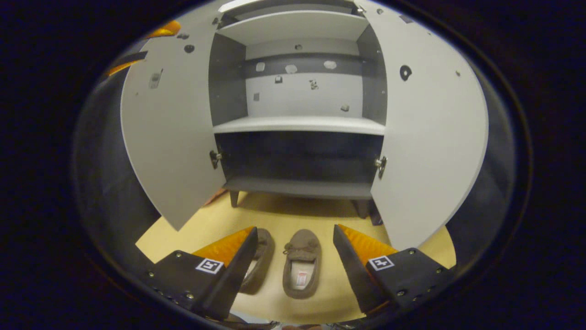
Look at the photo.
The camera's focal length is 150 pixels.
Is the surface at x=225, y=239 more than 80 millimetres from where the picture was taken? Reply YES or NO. YES.
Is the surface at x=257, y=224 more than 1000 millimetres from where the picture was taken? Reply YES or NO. NO.
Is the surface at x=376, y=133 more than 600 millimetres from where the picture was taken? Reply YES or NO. NO.
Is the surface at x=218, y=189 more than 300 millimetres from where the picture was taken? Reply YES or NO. YES.
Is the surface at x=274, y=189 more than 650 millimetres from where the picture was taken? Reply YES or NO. NO.
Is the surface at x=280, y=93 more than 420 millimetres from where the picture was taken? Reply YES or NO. YES.
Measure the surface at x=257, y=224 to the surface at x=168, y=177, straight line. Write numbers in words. Three hundred three millimetres.
